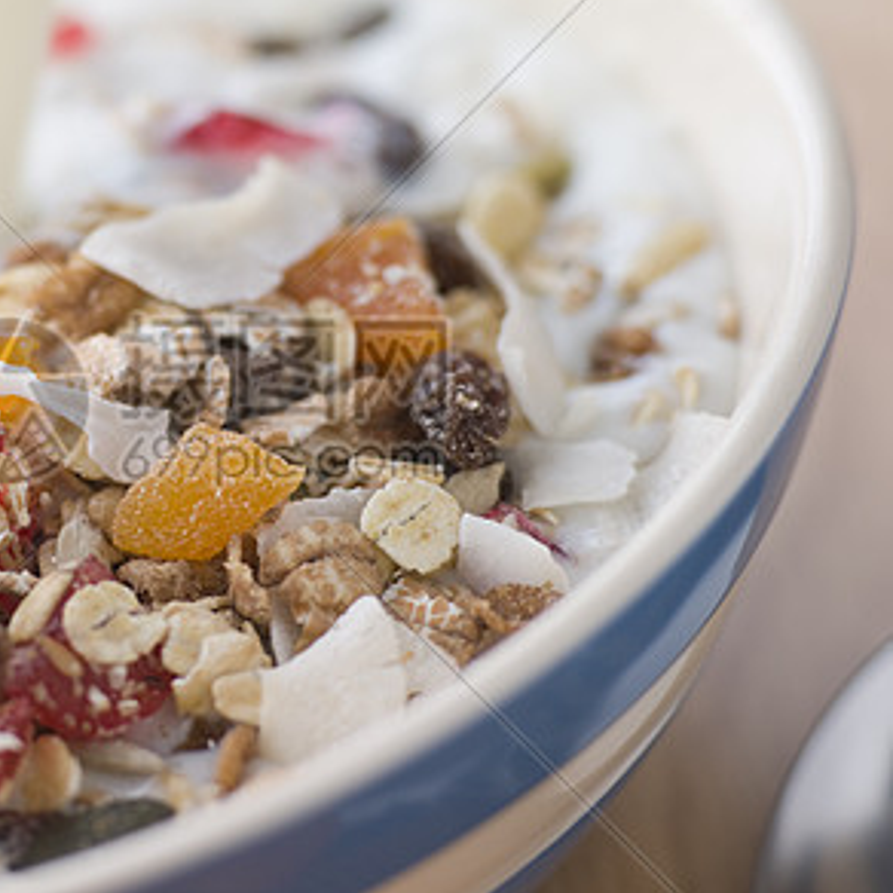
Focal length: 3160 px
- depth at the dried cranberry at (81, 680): 297 mm.
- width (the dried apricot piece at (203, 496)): 11 mm.
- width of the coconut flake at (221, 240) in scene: 12 mm.
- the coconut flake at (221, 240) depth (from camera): 348 mm.
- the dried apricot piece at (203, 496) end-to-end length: 19 mm.
